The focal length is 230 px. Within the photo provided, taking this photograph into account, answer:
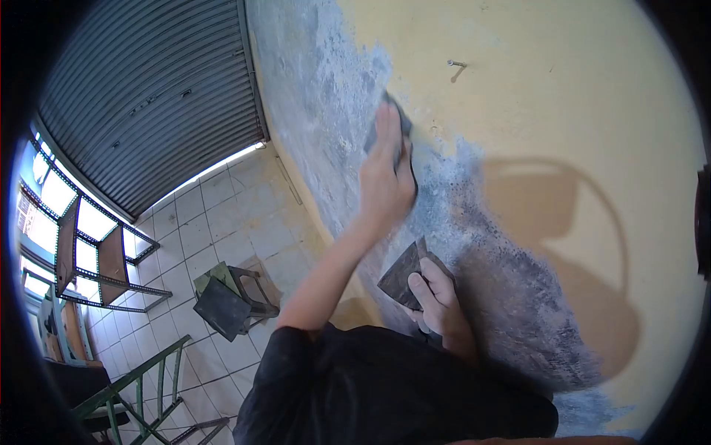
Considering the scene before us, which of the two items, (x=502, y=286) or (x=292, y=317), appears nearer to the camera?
(x=502, y=286)

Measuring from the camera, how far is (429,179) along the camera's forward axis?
285 mm

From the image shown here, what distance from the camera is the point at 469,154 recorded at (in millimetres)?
206

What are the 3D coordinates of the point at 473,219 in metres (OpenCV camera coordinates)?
(0.126, -0.004, 0.244)

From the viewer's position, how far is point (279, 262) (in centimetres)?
145.6

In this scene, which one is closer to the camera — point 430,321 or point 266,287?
point 430,321

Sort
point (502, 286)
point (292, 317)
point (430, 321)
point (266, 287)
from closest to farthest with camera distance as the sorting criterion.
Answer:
point (502, 286)
point (430, 321)
point (292, 317)
point (266, 287)

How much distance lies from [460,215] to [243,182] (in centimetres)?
183.9

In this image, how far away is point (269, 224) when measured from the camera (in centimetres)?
157.1

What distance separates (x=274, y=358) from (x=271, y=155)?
1859 mm

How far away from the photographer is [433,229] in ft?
1.07

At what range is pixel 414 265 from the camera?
0.29 metres

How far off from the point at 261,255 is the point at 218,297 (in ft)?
1.93

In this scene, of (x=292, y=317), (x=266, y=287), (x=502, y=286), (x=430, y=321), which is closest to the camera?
(x=502, y=286)

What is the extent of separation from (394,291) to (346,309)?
118.8 cm

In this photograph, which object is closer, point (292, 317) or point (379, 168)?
point (379, 168)

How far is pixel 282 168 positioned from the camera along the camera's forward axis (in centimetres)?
175.0

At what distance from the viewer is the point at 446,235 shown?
306mm

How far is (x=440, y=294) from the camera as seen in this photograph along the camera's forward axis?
288mm

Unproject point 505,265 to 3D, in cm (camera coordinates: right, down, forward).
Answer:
(16.1, 4.9, 22.2)

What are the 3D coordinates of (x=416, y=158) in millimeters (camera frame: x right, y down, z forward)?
(68, -86, 289)

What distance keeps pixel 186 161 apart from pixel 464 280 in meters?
2.02

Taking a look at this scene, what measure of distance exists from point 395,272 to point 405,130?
178mm
